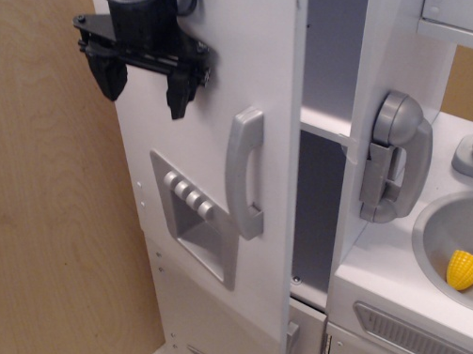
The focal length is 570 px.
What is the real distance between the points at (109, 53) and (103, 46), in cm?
0.7
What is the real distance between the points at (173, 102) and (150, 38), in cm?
5.6
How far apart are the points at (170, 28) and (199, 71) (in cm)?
3.8
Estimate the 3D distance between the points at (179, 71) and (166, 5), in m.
0.046
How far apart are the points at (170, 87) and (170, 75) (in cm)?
1.0
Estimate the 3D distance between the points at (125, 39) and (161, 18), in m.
0.029
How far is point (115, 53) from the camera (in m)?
0.423
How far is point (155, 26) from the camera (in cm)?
39.1
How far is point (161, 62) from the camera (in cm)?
41.8
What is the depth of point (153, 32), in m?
0.391
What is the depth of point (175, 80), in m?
0.408
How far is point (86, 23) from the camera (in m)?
0.412
